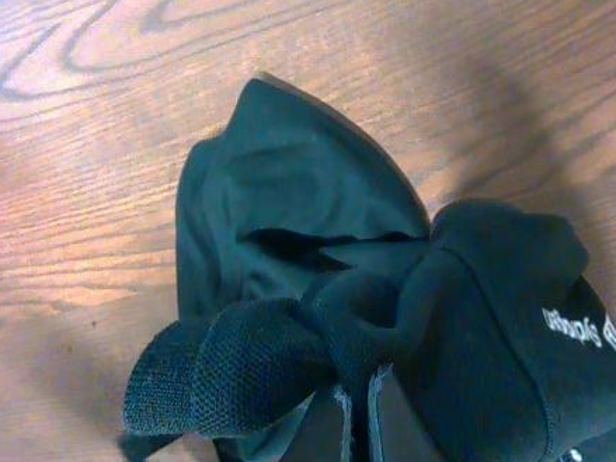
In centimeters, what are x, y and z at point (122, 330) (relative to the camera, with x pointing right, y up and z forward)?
(-16.6, -9.0, 43.1)

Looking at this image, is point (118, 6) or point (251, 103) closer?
point (251, 103)

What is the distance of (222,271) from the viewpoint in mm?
388

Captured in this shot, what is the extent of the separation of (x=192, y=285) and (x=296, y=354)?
0.311m

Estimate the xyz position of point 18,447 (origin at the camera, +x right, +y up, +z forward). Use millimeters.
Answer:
(-278, -210, 469)

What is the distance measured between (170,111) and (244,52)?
0.087m

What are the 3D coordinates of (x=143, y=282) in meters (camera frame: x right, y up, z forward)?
(-0.145, -0.047, 0.425)

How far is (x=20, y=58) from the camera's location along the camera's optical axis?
501 mm

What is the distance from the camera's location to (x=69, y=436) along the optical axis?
44.6 cm

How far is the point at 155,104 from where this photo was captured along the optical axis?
43.2 centimetres

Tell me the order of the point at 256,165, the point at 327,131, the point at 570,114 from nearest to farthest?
the point at 570,114 → the point at 327,131 → the point at 256,165

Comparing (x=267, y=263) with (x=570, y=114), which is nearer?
(x=570, y=114)

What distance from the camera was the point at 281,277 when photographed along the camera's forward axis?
1.178 ft

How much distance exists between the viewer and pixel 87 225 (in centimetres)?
45.3

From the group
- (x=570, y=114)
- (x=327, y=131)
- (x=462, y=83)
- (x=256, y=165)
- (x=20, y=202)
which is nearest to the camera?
(x=570, y=114)

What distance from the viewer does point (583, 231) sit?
0.948ft

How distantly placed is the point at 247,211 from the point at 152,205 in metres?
0.098

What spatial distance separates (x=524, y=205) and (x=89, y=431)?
426 millimetres

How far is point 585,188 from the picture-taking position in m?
0.290

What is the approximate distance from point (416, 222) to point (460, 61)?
4.92 inches

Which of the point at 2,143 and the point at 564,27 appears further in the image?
the point at 2,143

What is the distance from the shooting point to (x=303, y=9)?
0.380 meters

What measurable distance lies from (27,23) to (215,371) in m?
0.539
